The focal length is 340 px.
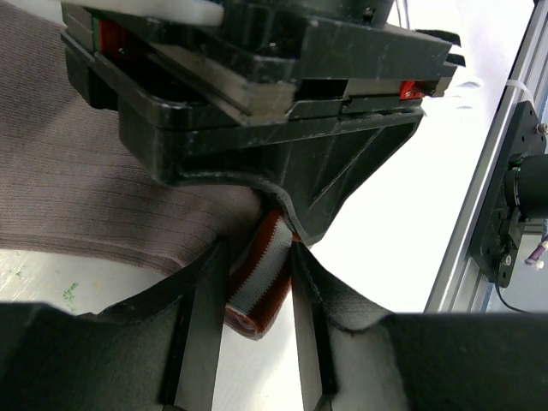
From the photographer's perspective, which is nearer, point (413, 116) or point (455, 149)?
point (413, 116)

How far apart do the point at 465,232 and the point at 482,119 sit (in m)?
0.116

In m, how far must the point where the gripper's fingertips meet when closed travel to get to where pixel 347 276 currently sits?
0.085

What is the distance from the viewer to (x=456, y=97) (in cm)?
26.4

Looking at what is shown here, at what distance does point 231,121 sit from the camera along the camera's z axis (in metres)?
0.063

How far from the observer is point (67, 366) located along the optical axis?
40 mm

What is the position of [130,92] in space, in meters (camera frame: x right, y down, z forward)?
(-0.026, -0.021, 0.061)

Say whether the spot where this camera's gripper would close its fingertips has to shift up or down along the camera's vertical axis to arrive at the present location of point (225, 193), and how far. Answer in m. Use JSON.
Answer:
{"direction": "up", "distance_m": 0.024}

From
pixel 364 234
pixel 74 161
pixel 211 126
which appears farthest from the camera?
pixel 364 234

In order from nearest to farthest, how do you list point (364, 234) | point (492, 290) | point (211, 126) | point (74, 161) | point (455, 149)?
point (211, 126), point (74, 161), point (364, 234), point (455, 149), point (492, 290)

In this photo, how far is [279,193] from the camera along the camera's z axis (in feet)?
0.348

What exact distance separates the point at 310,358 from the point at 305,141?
0.060m

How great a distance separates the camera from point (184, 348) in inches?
3.05

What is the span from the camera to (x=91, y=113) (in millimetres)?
132

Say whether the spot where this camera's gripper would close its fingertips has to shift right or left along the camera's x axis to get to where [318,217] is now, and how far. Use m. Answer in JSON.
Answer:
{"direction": "right", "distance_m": 0.026}

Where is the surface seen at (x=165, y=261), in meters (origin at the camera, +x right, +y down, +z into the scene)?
(-0.046, 0.023, 0.143)

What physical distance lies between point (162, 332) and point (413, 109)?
0.104 meters

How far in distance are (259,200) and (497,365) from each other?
134 mm

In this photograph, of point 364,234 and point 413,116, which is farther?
point 364,234

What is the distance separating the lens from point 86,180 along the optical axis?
13.1 cm

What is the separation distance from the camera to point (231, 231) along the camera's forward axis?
15.0cm

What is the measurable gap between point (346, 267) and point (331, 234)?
0.025 meters

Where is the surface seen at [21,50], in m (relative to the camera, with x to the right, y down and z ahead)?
(-0.090, -0.057, 0.119)

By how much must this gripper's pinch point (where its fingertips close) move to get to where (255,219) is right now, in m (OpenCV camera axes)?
(-0.002, -0.012, 0.008)

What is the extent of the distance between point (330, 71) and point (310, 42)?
0.035 ft

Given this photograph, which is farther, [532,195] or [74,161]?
[532,195]

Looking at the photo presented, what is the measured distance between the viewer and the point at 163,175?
0.206 feet
